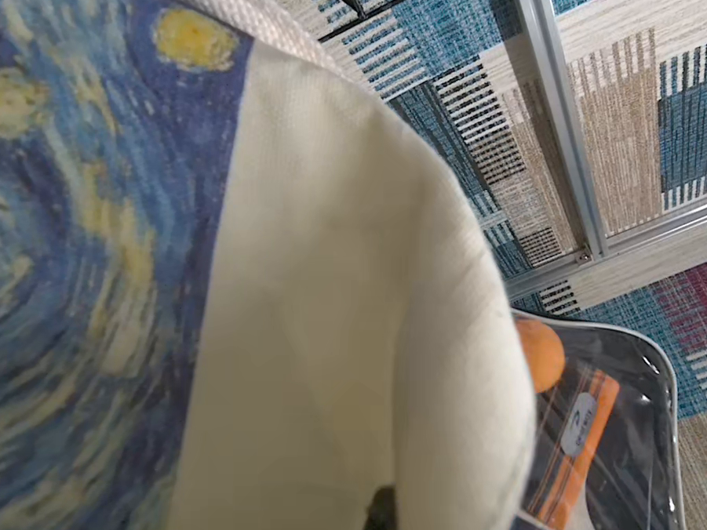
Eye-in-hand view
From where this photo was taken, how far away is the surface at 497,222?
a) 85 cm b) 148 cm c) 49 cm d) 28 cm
a
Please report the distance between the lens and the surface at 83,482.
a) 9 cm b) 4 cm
a
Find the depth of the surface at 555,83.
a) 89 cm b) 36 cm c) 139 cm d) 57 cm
d
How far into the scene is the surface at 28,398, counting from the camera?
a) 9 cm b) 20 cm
a
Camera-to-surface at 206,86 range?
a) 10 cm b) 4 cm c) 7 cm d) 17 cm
a
